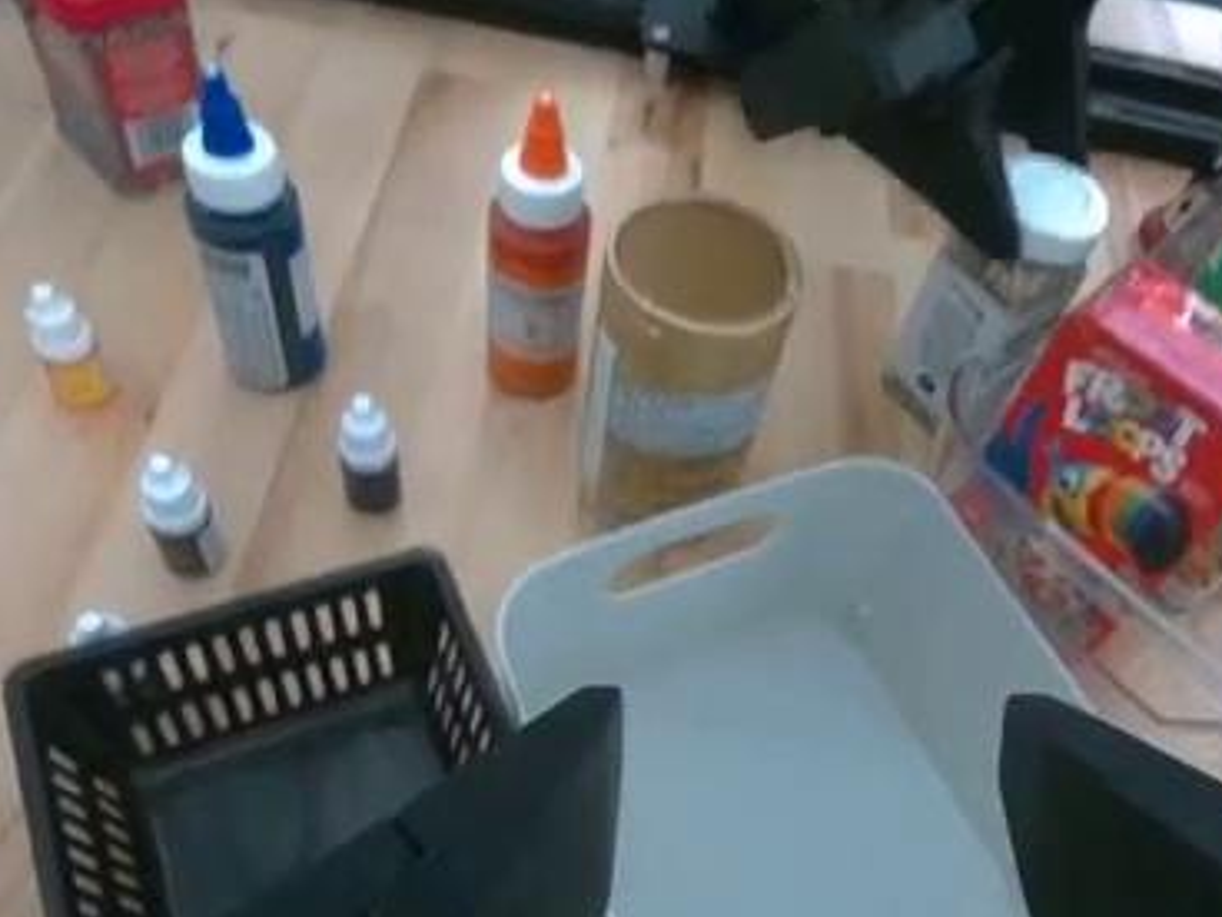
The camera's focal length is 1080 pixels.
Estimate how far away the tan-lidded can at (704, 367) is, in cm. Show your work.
True span: about 5.4 cm
Edges: (594, 352), (772, 377)
Span in the image = sqrt((772 - 594)^2 + (377 - 352)^2) = 180 px
Distance = focal length * true span / span in the image = 1080 * 5.4 / 180 = 32.4 cm
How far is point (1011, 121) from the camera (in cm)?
39.0
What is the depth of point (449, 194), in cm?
46.8
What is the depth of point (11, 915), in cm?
28.4
